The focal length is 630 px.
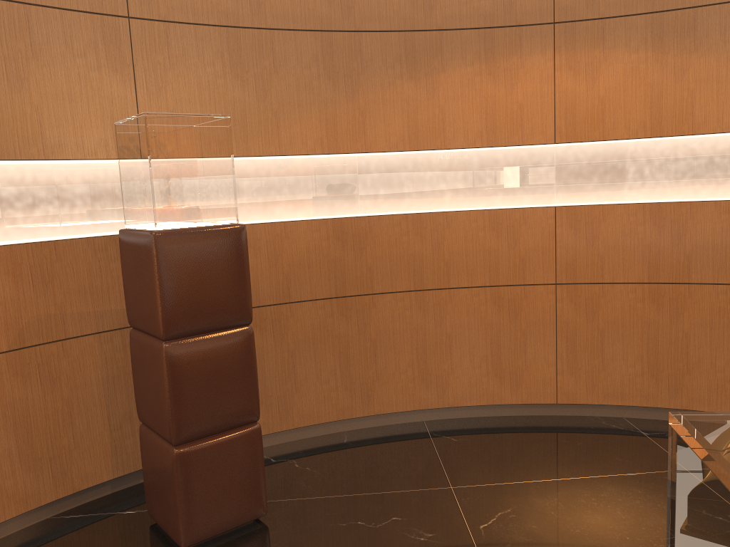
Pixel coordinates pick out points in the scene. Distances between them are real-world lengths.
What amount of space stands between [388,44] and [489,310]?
1849mm

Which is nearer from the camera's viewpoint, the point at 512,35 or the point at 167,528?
the point at 167,528

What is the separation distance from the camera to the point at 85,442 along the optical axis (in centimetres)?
339

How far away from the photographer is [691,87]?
3.82 meters

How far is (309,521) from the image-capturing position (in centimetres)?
316

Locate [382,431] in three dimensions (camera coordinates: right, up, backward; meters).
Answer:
(0.12, -1.07, -4.25)

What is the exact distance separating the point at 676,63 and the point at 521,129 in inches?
38.5

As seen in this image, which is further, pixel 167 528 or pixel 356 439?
pixel 356 439

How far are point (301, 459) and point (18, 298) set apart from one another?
1838 millimetres

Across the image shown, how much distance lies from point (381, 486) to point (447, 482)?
14.4 inches

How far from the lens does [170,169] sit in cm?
275

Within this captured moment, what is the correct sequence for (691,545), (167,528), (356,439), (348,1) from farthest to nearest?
(356,439)
(348,1)
(167,528)
(691,545)

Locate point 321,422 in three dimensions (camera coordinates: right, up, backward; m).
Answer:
(-0.29, -0.98, -4.17)

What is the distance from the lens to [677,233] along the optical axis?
3.96 metres

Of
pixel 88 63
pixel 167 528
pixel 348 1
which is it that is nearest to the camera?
pixel 167 528

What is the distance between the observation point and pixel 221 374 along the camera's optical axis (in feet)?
9.61

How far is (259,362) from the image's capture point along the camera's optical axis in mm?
3962

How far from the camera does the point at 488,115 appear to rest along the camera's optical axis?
4.09 metres

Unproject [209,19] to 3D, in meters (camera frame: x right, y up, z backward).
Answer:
(-0.89, 1.45, -3.61)

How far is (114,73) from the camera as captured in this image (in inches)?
132

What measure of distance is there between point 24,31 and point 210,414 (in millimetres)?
2050

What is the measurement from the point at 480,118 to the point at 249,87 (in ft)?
4.83

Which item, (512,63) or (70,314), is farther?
(512,63)
